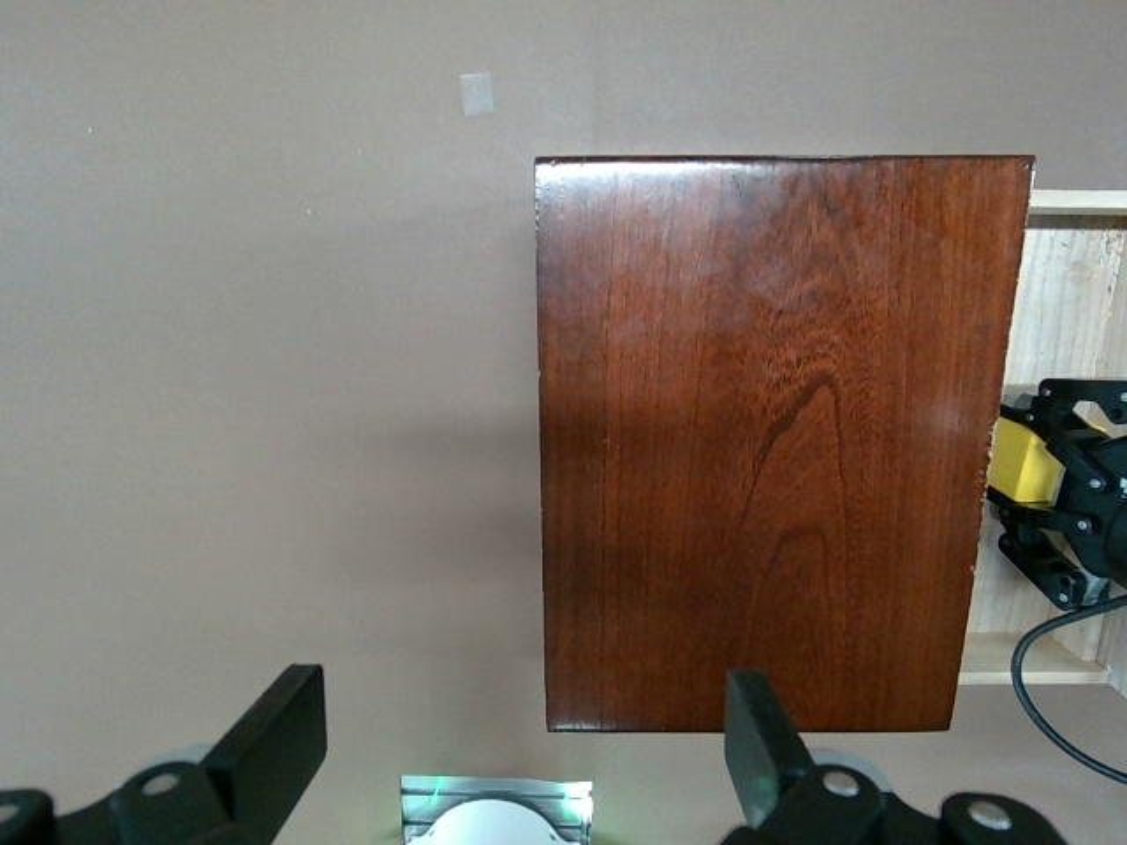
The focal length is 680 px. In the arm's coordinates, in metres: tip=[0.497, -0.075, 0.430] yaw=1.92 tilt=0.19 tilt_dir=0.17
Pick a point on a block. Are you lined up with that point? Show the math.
Block: at (1025, 463)
Going straight down, the gripper lands at: (563, 431)
Gap right in the picture ~ 0.284 m
Gap up in the picture ~ -0.033 m
Picture right, in the arm's axes = (cos(yaw), sin(yaw)) = (cos(1.92), sin(1.92)) = (-0.342, 0.940)
Picture up, in the arm's axes = (-sin(yaw), cos(yaw)) = (-0.940, -0.342)
Move = gap right * picture right + gap up * picture up = 0.284 * (-0.342, 0.940) + (-0.033) * (-0.940, -0.342) = (-0.066, 0.278) m
Goal = tip + move = (0.497, -0.075) + (-0.066, 0.278) = (0.431, 0.203) m
Distance to move = sqrt((-0.066)**2 + 0.278**2) = 0.286 m
Lined up (within 0.02 m)? 0.286 >= 0.02, so no
